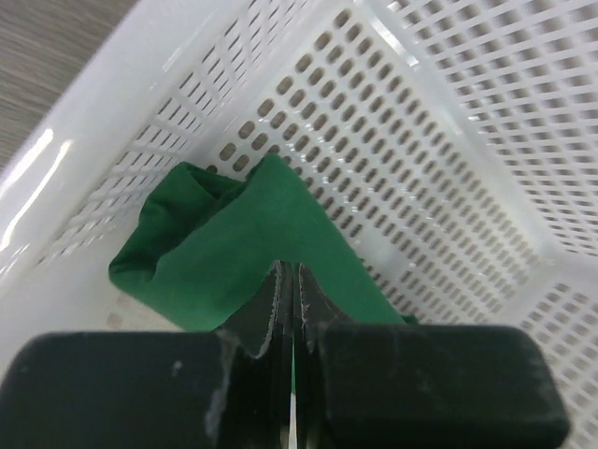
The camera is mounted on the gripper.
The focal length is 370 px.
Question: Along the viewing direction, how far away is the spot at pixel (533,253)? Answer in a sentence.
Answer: It's about 12 inches away.

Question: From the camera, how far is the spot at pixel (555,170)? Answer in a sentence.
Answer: That's 9 inches.

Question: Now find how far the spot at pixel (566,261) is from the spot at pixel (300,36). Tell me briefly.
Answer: About 10 inches.

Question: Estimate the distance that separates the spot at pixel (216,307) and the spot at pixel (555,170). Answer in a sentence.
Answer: That's roughly 8 inches.

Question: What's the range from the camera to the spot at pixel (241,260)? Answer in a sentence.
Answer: It's about 7 inches away.

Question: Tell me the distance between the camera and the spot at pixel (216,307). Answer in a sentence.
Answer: It's roughly 6 inches from the lens.

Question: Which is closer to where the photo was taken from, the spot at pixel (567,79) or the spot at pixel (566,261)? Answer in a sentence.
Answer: That's the spot at pixel (567,79).

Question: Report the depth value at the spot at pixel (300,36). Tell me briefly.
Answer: Roughly 8 inches from the viewpoint.

